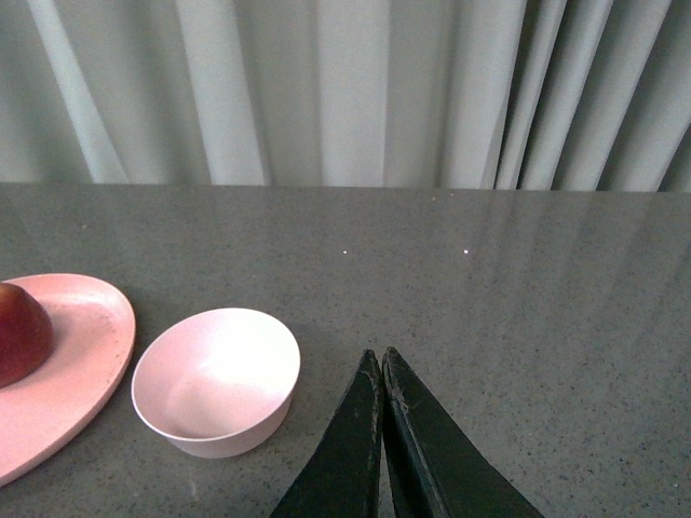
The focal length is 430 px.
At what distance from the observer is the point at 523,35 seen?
0.516 m

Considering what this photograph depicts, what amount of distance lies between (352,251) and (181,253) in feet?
0.674

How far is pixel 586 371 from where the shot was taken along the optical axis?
37.2cm

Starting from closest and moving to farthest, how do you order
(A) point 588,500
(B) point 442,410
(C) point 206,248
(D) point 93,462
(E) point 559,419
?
(B) point 442,410
(A) point 588,500
(D) point 93,462
(E) point 559,419
(C) point 206,248

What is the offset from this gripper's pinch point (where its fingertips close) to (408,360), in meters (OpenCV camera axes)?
(0.048, 0.063, 0.281)

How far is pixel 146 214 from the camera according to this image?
0.596 metres

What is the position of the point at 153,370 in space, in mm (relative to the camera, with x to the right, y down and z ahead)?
(-150, 83, 334)

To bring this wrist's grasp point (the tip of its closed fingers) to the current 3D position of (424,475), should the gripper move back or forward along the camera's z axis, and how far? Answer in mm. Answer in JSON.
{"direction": "back", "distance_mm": 36}

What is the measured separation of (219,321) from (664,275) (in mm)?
487

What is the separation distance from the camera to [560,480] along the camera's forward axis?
29.4cm

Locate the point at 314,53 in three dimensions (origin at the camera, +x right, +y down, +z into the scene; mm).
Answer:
(-41, -279, 567)

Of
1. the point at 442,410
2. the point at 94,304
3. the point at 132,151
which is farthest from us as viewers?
the point at 132,151

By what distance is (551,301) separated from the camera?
1.470 feet

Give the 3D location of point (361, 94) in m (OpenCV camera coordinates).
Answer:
(0.021, -0.229, 0.579)

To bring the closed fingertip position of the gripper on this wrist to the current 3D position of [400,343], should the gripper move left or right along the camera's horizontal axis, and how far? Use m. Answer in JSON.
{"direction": "right", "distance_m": 0.042}

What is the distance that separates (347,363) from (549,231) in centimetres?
35.0

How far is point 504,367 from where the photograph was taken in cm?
37.5

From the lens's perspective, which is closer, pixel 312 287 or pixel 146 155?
pixel 312 287

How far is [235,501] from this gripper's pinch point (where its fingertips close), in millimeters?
240

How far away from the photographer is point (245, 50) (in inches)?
22.06

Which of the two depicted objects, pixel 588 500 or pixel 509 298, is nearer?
pixel 588 500

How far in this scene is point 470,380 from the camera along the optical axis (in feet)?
1.194

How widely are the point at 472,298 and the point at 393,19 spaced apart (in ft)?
1.156

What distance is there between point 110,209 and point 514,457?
1.914 ft

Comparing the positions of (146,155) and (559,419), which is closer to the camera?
(559,419)

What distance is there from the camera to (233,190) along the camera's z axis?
66.1 centimetres

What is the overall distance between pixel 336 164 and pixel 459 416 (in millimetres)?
428
